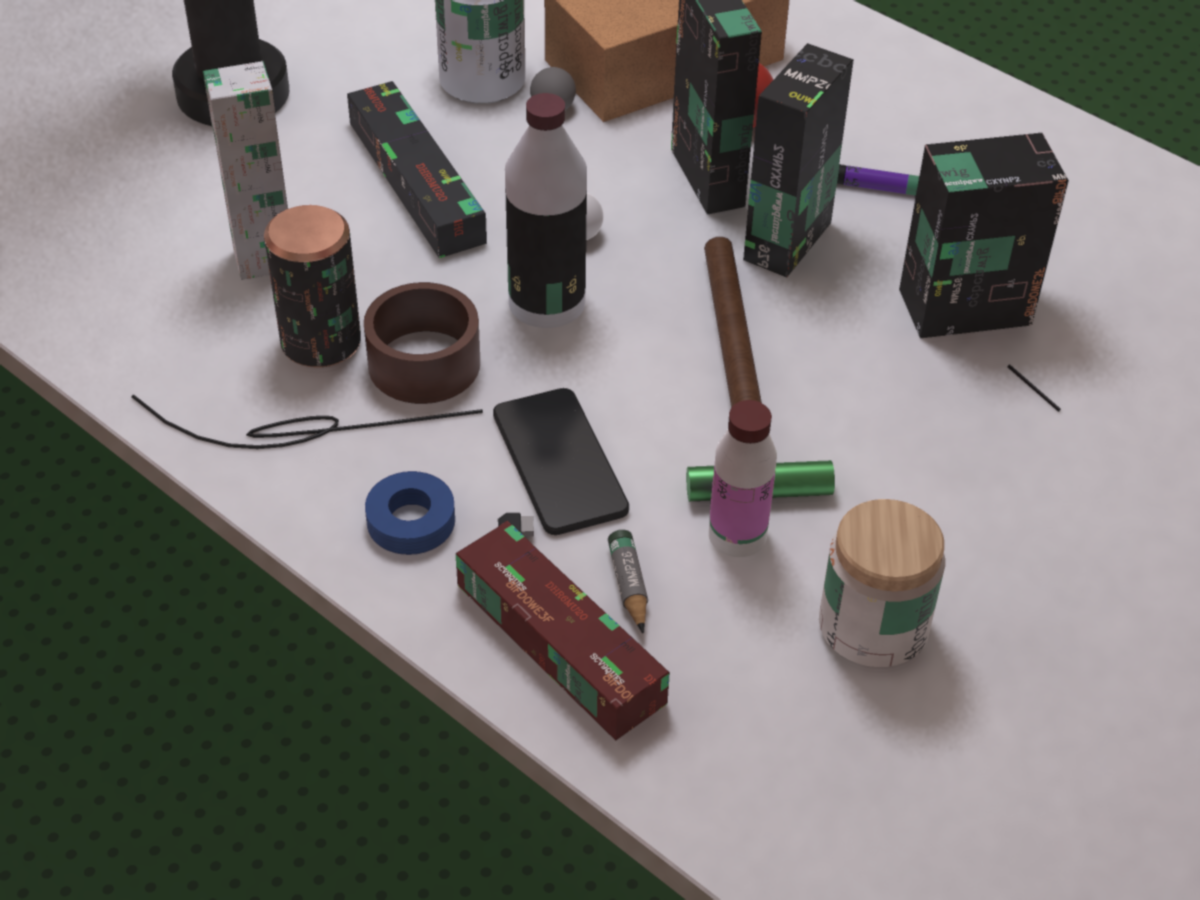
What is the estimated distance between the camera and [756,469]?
51.88 inches

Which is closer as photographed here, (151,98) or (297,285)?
(297,285)

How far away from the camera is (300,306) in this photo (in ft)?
4.790

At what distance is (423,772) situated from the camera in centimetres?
207.5

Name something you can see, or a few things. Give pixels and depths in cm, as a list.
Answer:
- marker (629,575): 134.7 cm
- box (562,630): 128.8 cm

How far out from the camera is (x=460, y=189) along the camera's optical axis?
1615 mm

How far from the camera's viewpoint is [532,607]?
130.1 centimetres

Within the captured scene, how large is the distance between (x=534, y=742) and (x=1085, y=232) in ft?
2.352

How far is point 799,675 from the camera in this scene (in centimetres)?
131.2

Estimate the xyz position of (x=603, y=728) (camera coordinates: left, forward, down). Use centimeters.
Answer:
(-0.2, 127.8, 19.1)

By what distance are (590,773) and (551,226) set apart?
0.449m

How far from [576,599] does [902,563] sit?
0.228 meters

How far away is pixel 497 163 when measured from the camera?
5.566 feet

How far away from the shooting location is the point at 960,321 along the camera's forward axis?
154.0 centimetres

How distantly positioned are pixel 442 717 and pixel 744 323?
2.575 ft

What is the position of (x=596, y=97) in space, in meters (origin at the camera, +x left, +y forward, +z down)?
(0.003, 1.732, -0.327)

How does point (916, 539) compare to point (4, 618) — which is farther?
point (4, 618)

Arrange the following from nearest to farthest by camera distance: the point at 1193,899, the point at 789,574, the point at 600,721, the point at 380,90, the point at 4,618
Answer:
the point at 1193,899 → the point at 600,721 → the point at 789,574 → the point at 380,90 → the point at 4,618
